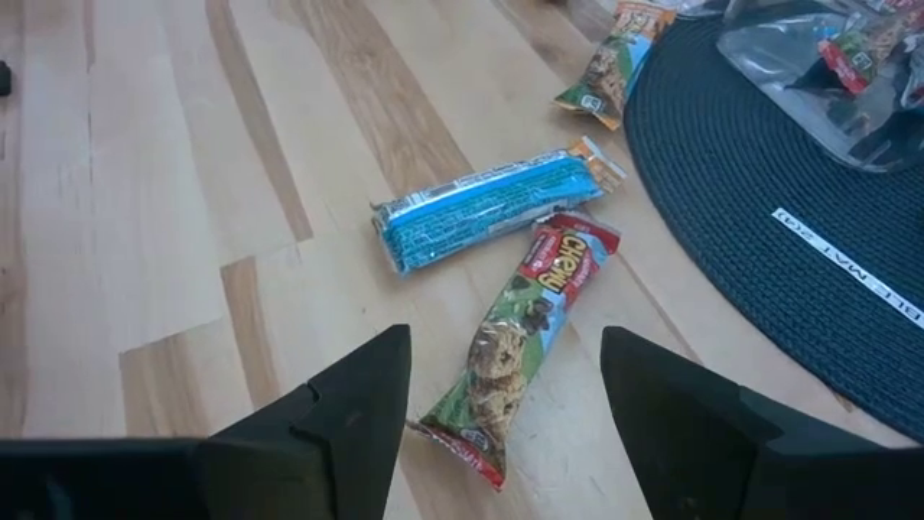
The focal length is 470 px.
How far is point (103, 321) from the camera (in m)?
0.193
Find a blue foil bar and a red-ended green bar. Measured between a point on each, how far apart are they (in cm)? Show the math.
Blue foil bar: pixel (484, 205), depth ~ 22.1 cm
Red-ended green bar: pixel (523, 325), depth ~ 18.8 cm
Offset in the image plane ~ 5.4 cm
Depth offset = 22.1 - 18.8 = 3.3 cm
Total distance = sqrt(offset in the image plane**2 + depth offset**2) = sqrt(5.4**2 + 3.3**2) = 6.3 cm
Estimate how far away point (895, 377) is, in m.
0.204
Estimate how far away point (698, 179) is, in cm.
26.2
